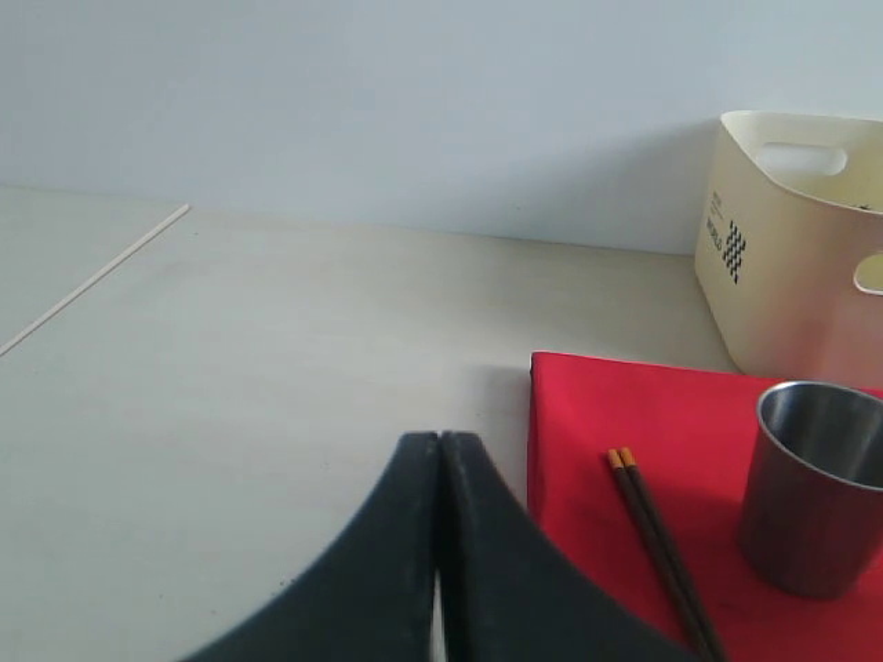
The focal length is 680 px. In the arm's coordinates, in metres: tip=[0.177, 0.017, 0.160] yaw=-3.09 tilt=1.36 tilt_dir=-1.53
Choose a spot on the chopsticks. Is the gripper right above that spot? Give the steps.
Chopsticks: at (664, 545)
Going straight down, the gripper lands: below the image
Error right in the image ≈ 0.109 m
Error up in the image ≈ 0.124 m
Image right, in the arm's axes = (cos(yaw), sin(yaw)) = (cos(-3.09), sin(-3.09)) = (-0.999, -0.052)
Image up, in the arm's axes = (-sin(yaw), cos(yaw)) = (0.052, -0.999)
Move = error right × image right + error up × image up = 0.109 × (-0.999, -0.052) + 0.124 × (0.052, -0.999) = (-0.102, -0.130) m
Target = tip + move = (0.177, 0.017) + (-0.102, -0.130) = (0.075, -0.113) m
Distance to move = √((-0.102)² + (-0.130)²) = 0.165 m
Lined up (within 0.02 m)? 0.165 ≥ 0.02, so no
